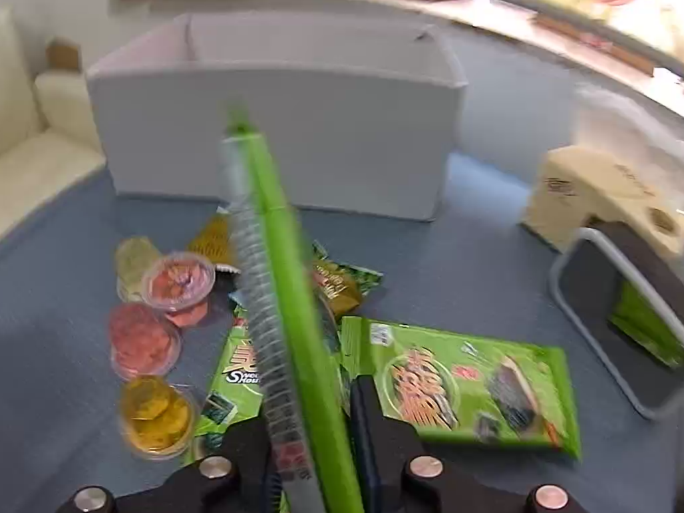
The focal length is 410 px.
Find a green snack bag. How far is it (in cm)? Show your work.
Position in the image: (298, 371)
Edges: (263, 413), (343, 397)
Apparent span = √((343 - 263)² + (413 - 397)²) = 82 px
True span ≈ 1.6 cm
Depth = focal length × true span / apparent span = 410 × 1.6 / 82 = 8.0 cm
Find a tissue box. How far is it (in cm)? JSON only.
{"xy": [581, 184], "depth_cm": 26.1}
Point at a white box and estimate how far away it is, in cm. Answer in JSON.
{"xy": [355, 103], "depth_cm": 25.9}
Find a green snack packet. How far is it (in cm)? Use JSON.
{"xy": [458, 387], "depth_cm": 20.4}
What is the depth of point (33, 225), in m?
0.32
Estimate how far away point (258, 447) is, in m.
0.09
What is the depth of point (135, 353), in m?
0.22
